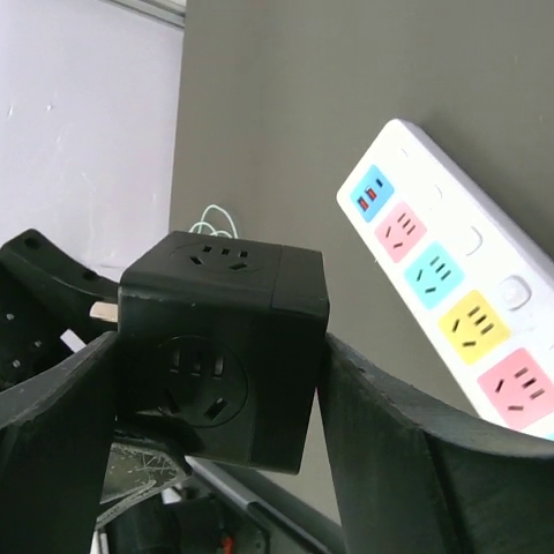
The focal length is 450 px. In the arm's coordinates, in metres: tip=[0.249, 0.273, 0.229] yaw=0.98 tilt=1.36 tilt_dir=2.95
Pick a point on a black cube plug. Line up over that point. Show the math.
Black cube plug: pixel (224, 316)
Spot straight below the gripper: (523, 363)
Error right in the image ≈ 0.025 m (measured parallel to the ground, though from here the point appears left of the landing spot)
Error up in the image ≈ 0.004 m
Image right, in the arm's axes = (cos(yaw), sin(yaw)) = (cos(0.98), sin(0.98)) = (0.557, 0.830)
Image up, in the arm's axes = (-sin(yaw), cos(yaw)) = (-0.830, 0.557)
Move = error right × image right + error up × image up = 0.025 × (0.557, 0.830) + 0.004 × (-0.830, 0.557) = (0.011, 0.023) m
New position = tip + move = (0.249, 0.273) + (0.011, 0.023) = (0.260, 0.296) m
Length of the move = √(0.011² + 0.023²) = 0.025 m
Already lined up (within 0.02 m)? 0.025 ≥ 0.02, so no
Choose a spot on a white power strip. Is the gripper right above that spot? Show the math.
White power strip: pixel (514, 329)
Spot straight below the gripper: (523, 363)
Error right in the image ≈ -0.002 m
Error up in the image ≈ 0.018 m
Image right, in the arm's axes = (cos(yaw), sin(yaw)) = (cos(0.98), sin(0.98)) = (0.557, 0.830)
Image up, in the arm's axes = (-sin(yaw), cos(yaw)) = (-0.830, 0.557)
Move = error right × image right + error up × image up = -0.002 × (0.557, 0.830) + 0.018 × (-0.830, 0.557) = (-0.016, 0.008) m
New position = tip + move = (0.249, 0.273) + (-0.016, 0.008) = (0.233, 0.281) m
Length of the move = √((-0.016)² + 0.008²) = 0.018 m
Lined up (within 0.02 m)? 0.018 < 0.02, so yes
